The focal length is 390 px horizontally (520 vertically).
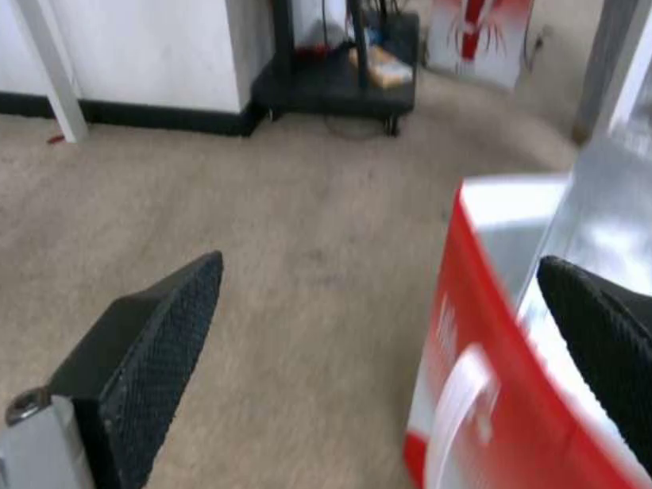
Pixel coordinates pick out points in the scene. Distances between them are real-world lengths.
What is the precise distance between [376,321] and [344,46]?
74.3cm

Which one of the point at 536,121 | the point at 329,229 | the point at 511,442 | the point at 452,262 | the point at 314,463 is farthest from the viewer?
the point at 536,121

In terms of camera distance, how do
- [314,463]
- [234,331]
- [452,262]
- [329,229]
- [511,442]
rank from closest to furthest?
[511,442] → [452,262] → [314,463] → [234,331] → [329,229]

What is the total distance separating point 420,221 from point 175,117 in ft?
2.090

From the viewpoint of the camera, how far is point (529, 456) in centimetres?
18.3

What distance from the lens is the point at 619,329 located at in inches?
3.30

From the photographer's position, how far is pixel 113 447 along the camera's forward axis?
6.9 cm

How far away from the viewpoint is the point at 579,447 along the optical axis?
0.508 ft

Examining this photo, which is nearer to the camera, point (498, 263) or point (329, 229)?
point (498, 263)

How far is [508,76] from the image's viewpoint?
112.4cm

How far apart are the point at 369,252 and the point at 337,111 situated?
0.412 metres

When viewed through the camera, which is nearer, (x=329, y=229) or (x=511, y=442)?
(x=511, y=442)

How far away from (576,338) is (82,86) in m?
1.168

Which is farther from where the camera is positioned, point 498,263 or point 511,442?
point 498,263

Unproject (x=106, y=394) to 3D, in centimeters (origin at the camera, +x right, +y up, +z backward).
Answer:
(-3.8, -2.0, -6.8)

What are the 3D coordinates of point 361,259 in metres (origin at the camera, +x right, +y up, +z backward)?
(0.063, -0.020, -0.670)

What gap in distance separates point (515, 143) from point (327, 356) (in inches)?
27.03

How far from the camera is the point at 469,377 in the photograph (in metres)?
0.194

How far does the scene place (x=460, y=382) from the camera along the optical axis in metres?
0.194

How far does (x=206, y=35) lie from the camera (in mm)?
866

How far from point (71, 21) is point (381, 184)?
2.532 ft

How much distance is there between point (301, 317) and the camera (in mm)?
587

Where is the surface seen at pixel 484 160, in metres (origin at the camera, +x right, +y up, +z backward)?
(0.369, 0.147, -0.880)
